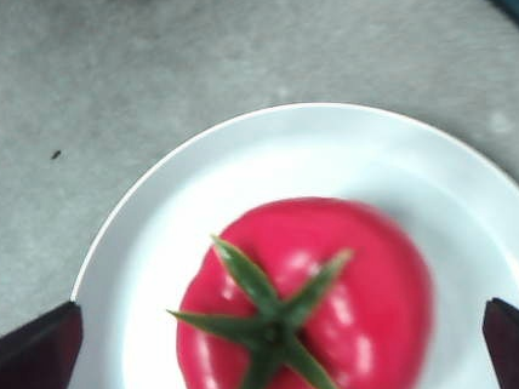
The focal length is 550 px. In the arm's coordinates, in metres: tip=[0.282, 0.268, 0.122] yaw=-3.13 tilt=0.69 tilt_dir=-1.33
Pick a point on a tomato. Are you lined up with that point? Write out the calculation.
Tomato: pixel (360, 336)
Spot straight below the gripper: (301, 323)
Error right in the picture ~ 0.015 m
Error up in the picture ~ -0.003 m
Picture right, in the arm's axes = (cos(yaw), sin(yaw)) = (cos(-3.13), sin(-3.13)) = (-1.000, -0.012)
Picture up, in the arm's axes = (-sin(yaw), cos(yaw)) = (0.012, -1.000)
Move = error right * picture right + error up * picture up = 0.015 * (-1.000, -0.012) + (-0.003) * (0.012, -1.000) = (-0.015, 0.003) m
Target = tip + move = (0.282, 0.268) + (-0.015, 0.003) = (0.267, 0.271) m
Distance to move = sqrt((-0.015)**2 + 0.003**2) = 0.015 m
Lined up (within 0.02 m)? 0.015 < 0.02, so yes
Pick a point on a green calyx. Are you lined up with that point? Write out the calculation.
Green calyx: pixel (268, 332)
Spot straight below the gripper: (301, 323)
Error right in the picture ~ -0.009 m
Error up in the picture ~ -0.002 m
Picture right, in the arm's axes = (cos(yaw), sin(yaw)) = (cos(-3.13), sin(-3.13)) = (-1.000, -0.012)
Picture up, in the arm's axes = (-sin(yaw), cos(yaw)) = (0.012, -1.000)
Move = error right * picture right + error up * picture up = -0.009 * (-1.000, -0.012) + (-0.002) * (0.012, -1.000) = (0.009, 0.002) m
Target = tip + move = (0.282, 0.268) + (0.009, 0.002) = (0.291, 0.270) m
Distance to move = sqrt(0.009**2 + 0.002**2) = 0.009 m
Lined up (within 0.02 m)? 0.009 < 0.02, so yes
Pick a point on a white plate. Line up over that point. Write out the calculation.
White plate: pixel (489, 245)
Spot straight below the gripper: (301, 323)
Error right in the picture ~ 0.061 m
Error up in the picture ~ 0.032 m
Picture right, in the arm's axes = (cos(yaw), sin(yaw)) = (cos(-3.13), sin(-3.13)) = (-1.000, -0.012)
Picture up, in the arm's axes = (-sin(yaw), cos(yaw)) = (0.012, -1.000)
Move = error right * picture right + error up * picture up = 0.061 * (-1.000, -0.012) + 0.032 * (0.012, -1.000) = (-0.061, -0.033) m
Target = tip + move = (0.282, 0.268) + (-0.061, -0.033) = (0.221, 0.235) m
Distance to move = sqrt((-0.061)**2 + (-0.033)**2) = 0.069 m
Already lined up (within 0.02 m)? 0.069 >= 0.02, so no
